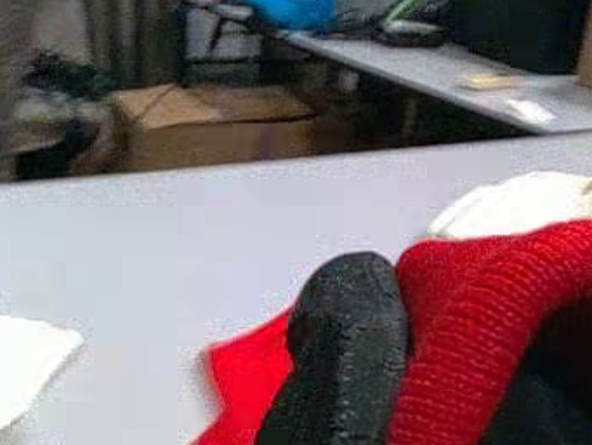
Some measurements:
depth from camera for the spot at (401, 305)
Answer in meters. 0.074 m
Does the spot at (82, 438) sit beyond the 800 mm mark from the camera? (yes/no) no
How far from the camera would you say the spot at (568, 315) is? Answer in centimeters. 6.5 cm
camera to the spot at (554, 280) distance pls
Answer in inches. 2.4 in
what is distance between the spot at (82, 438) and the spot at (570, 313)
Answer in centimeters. 30.8 cm
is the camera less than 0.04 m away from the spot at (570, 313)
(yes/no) no
